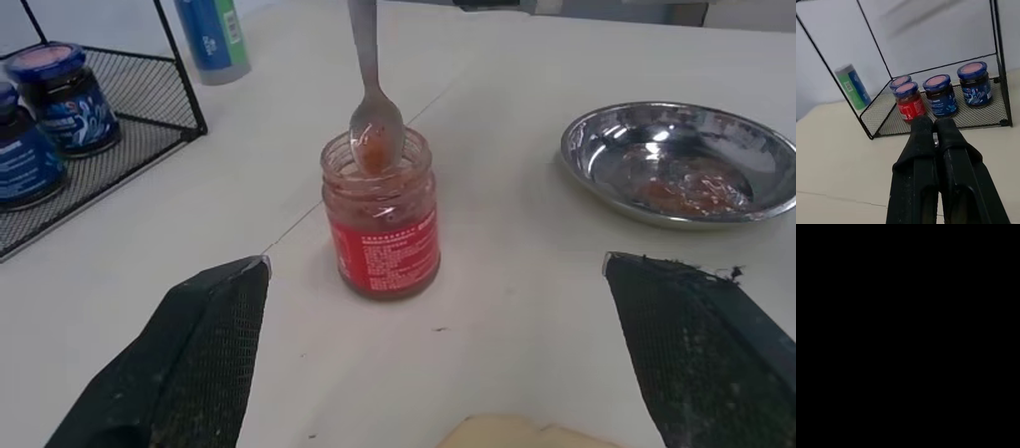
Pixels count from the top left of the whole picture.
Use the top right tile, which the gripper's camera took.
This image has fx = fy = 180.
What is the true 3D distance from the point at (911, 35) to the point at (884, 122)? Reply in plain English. Roughly 9.8 inches in a straight line.
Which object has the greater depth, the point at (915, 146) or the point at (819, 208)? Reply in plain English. I think the point at (819, 208).
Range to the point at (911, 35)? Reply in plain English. I'd say 19.7 inches.
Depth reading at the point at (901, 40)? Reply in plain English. Around 20.4 inches.
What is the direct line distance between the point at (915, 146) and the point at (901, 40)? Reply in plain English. They're about 19.6 inches apart.
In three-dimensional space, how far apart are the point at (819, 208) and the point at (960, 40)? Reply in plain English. ~18.7 inches
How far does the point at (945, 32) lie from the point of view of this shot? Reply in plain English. 18.3 inches, roughly.
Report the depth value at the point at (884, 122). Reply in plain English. Somewhere near 18.6 inches.
